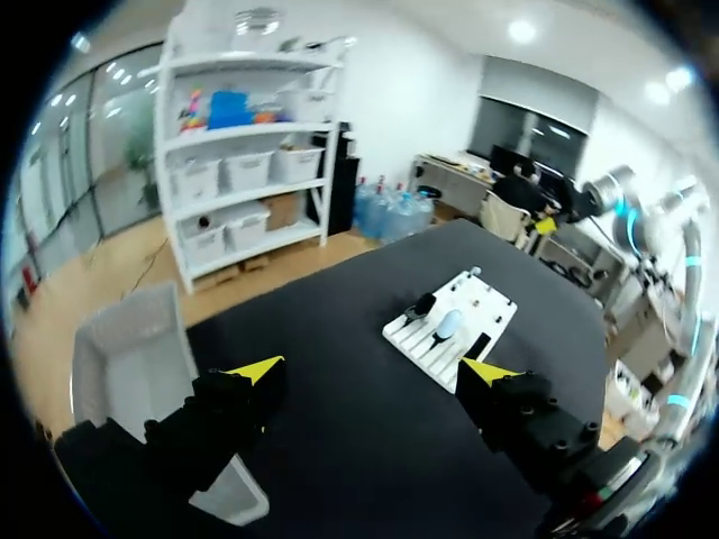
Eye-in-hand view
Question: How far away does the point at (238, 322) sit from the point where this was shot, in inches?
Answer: 13.4 inches, roughly.

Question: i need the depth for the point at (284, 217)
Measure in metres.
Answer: That's 1.743 metres.

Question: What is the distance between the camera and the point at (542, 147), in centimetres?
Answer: Looks like 203.8 centimetres.

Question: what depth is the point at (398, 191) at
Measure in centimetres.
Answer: Approximately 212.0 centimetres.

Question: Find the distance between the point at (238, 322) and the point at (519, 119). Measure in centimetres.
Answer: roughly 345.1 centimetres

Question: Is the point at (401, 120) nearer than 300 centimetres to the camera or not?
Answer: Yes

